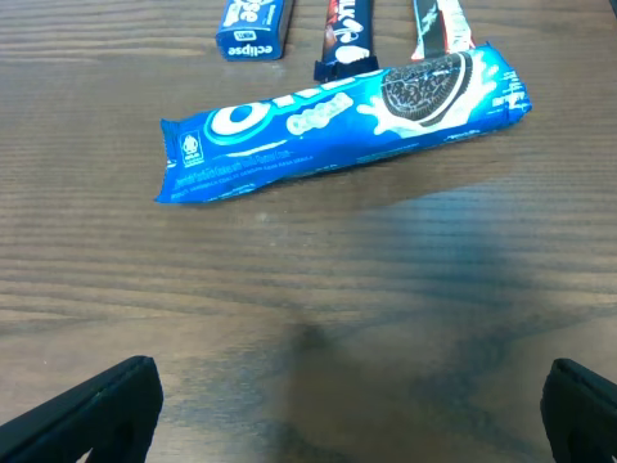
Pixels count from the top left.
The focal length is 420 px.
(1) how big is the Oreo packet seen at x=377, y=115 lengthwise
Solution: Best guess, 0.170 m.
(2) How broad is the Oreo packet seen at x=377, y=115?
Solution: 0.040 m, roughly.
